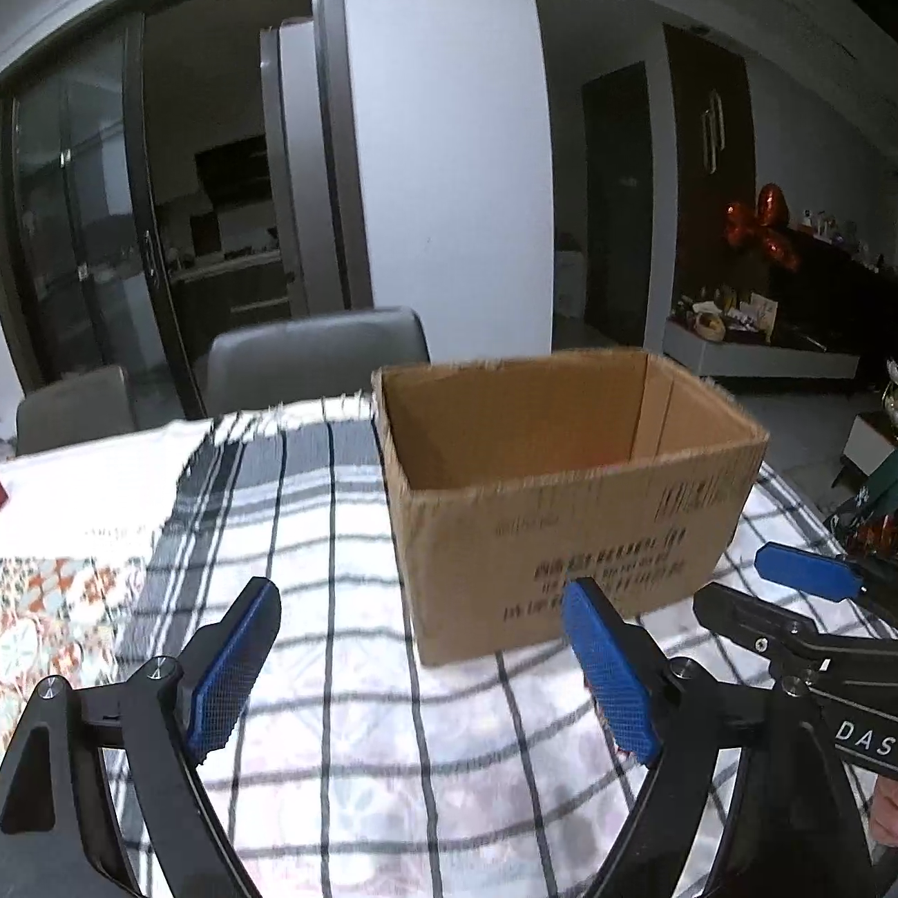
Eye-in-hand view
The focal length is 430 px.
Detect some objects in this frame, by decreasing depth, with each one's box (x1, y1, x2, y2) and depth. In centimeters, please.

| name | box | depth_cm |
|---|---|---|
| red foil balloon | [725, 201, 756, 248] | 159.2 |
| black chair | [204, 308, 430, 415] | 63.5 |
| black chair | [17, 365, 137, 457] | 60.1 |
| cardboard box | [373, 350, 768, 665] | 36.0 |
| plaid tablecloth | [117, 397, 886, 898] | 20.9 |

